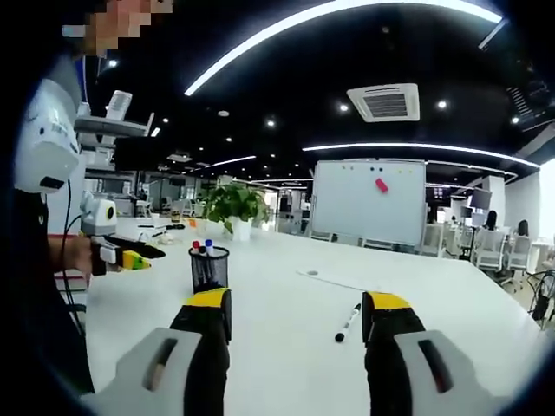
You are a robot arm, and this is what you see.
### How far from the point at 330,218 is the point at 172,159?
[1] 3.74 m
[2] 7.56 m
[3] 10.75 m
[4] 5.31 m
4

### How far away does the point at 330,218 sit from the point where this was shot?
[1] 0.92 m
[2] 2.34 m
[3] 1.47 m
3

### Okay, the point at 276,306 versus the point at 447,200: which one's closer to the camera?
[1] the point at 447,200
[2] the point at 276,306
2

